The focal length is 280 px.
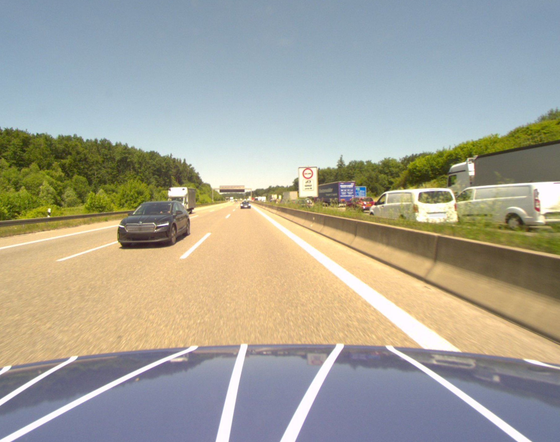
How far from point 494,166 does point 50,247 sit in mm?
23434

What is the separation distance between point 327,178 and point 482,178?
32.0ft

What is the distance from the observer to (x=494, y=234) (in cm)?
496

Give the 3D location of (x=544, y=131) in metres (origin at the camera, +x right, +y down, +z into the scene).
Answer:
(26.78, -9.42, 32.57)

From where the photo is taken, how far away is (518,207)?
12861 millimetres

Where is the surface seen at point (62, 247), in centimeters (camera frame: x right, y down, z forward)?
(-859, 106, 1019)

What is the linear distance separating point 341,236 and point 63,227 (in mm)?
18571

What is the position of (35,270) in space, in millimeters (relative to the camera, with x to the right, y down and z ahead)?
(-6424, 1297, 6734)

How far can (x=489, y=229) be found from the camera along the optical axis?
5.57 metres

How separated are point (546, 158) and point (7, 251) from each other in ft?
79.4

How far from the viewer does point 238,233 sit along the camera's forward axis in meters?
13.9

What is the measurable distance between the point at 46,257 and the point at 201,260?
5.29 meters

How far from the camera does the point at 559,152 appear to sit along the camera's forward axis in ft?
48.7

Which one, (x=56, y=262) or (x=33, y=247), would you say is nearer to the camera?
(x=56, y=262)

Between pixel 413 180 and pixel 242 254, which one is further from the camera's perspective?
pixel 413 180

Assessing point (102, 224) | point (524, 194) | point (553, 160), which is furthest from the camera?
point (102, 224)

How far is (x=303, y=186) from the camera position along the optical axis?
19.2 meters

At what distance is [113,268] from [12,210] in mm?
30492

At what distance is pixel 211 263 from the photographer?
7478 millimetres

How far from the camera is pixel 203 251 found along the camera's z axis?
9.10 metres

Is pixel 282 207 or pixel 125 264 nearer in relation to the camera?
pixel 125 264

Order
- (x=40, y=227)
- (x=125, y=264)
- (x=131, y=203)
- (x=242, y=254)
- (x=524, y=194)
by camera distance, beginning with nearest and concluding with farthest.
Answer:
(x=125, y=264) → (x=242, y=254) → (x=524, y=194) → (x=40, y=227) → (x=131, y=203)

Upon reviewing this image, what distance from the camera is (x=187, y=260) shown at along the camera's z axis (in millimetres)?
7743
